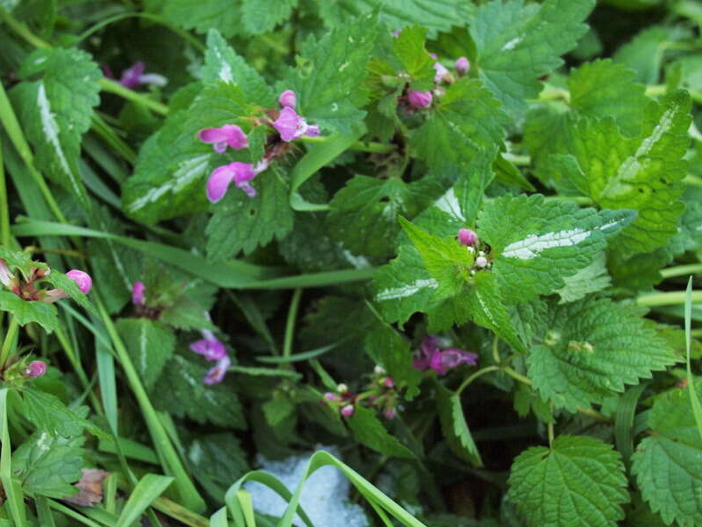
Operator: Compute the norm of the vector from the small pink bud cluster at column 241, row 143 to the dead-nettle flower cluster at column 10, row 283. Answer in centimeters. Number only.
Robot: 9.0
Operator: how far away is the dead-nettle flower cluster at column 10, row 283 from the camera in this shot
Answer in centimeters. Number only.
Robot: 26.7
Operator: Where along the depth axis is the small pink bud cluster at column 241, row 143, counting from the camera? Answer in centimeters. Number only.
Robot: 32.0
